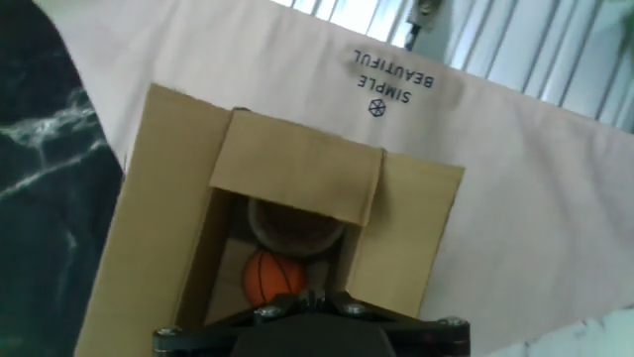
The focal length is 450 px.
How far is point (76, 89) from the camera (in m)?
0.44
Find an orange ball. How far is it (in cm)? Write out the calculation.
Position in the image: (273, 276)
Edge pixels: (242, 283), (302, 264)
Span in pixels = √((302 − 242)² + (283 − 264)²) = 63 px
Real span ≈ 5.4 cm
Depth = focal length × real span / span in pixels = 450 × 5.4 / 63 = 38.6 cm
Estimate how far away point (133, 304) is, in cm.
27.8
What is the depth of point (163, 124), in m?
0.27
